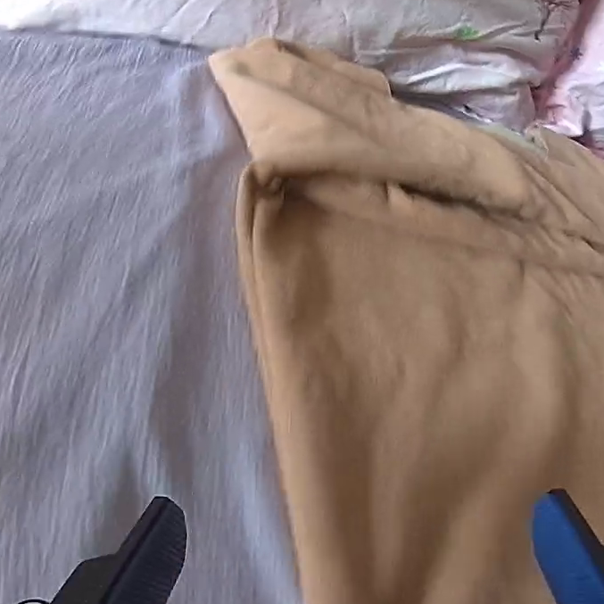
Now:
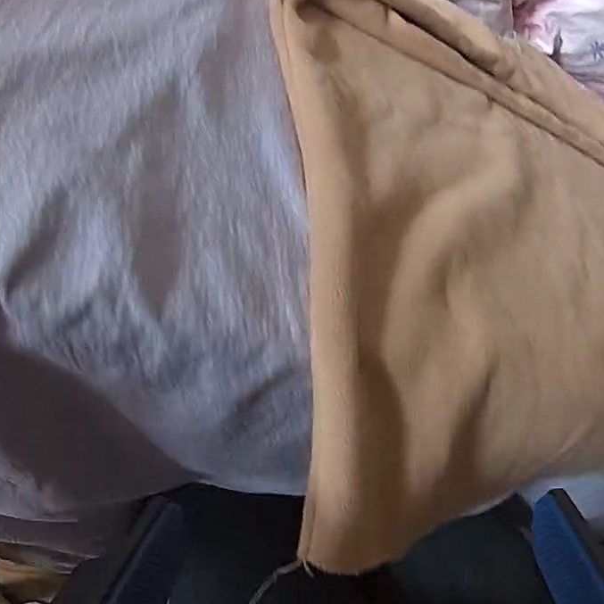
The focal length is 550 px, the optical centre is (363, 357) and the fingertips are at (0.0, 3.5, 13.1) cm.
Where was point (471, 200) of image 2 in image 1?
[504, 486]
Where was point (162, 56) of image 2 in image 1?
[107, 414]
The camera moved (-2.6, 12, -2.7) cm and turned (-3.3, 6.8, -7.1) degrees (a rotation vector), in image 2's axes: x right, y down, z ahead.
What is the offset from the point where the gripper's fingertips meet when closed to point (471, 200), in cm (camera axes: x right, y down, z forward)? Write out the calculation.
Match in image 1: (504, 486)
Lens distortion: small
Corrected for the turn = (504, 486) rotated by (3.3, -6.8, 7.1) degrees = (421, 463)
Parallax in y = 463 − 200 = 263 px
Pixels from centre = 463 − 357 = 106 px
Depth = (focal length × move down − pixels from centre × move ahead) / parallax = (550 × 12 − 106 × (-2.7)) / 263 = (6600 − (-286.2)) / 263 = 6886.2 / 263 = 26.2 cm
Right of the camera ≈ 5.4 cm
Down from the camera ≈ -7.8 cm
Offset = (right, down, depth) − fingertips = (5.4, -7.8, 26.2) − (0.0, 3.5, 13.1) = (5.4, -11.3, 13.1) cm
Would the fingertips close on that exact spot? no
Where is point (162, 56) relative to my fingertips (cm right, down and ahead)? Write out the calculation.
Match in image 1: (107, 414)
Lens distortion: too large to triangulate
Depth ≈ 19.4 cm
Right of the camera ≈ -8.4 cm
Down from the camera ≈ -12.6 cm
Offset = (right, down, depth) − fingertips = (-8.4, -12.6, 19.4) − (0.0, 3.5, 13.1) = (-8.4, -16.1, 6.3) cm
Would the fingertips close on that exact spot? no
